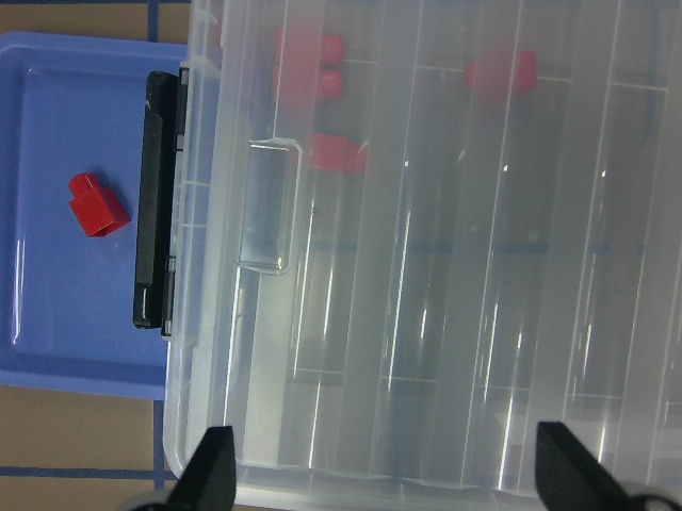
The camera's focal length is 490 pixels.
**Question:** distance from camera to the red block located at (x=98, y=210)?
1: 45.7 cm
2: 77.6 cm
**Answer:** 1

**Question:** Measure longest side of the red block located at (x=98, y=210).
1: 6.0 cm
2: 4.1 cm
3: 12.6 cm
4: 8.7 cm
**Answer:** 1

